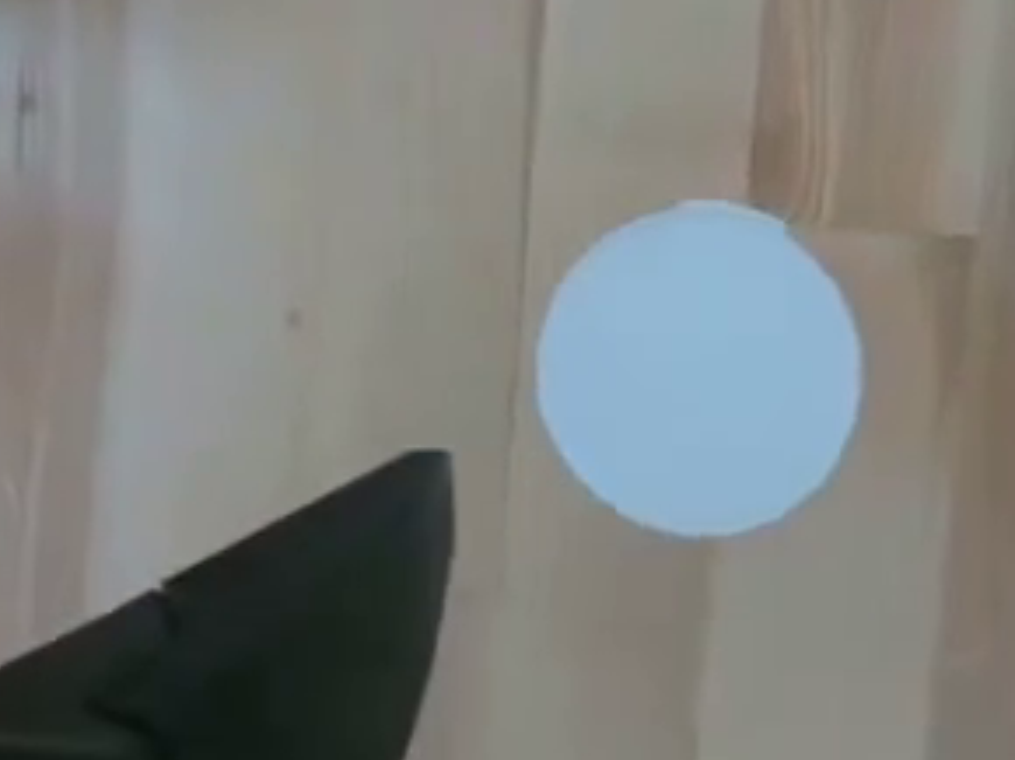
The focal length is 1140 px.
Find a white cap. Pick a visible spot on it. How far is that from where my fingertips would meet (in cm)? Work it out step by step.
Where the fingertips would meet: at (782, 489), depth ≈ 10.9 cm
White cap: at (701, 365), depth ≈ 15.9 cm
Ahead = object depth - fingertip depth = 15.9 - 10.9 = 5.0 cm
Right of the fingertips ≈ -0.6 cm
Down from the fingertips ≈ -0.9 cm
Straight-line distance = sqrt(ahead^2 + right^2 + down^2) = sqrt(5.0^2 + (-0.6)^2 + (-0.9)^2) = 5.1 cm
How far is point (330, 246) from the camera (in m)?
0.24
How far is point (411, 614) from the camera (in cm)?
9.4
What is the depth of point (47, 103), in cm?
25.5
